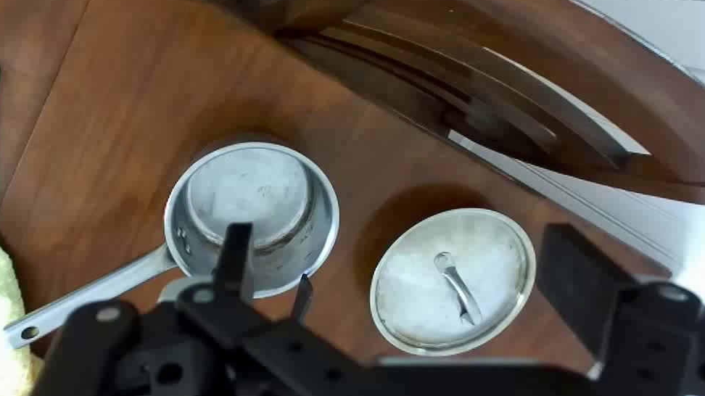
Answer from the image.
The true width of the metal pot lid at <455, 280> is 19 centimetres.
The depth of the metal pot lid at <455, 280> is 56 centimetres.
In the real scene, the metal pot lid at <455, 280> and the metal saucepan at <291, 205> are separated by 19 centimetres, point to point.
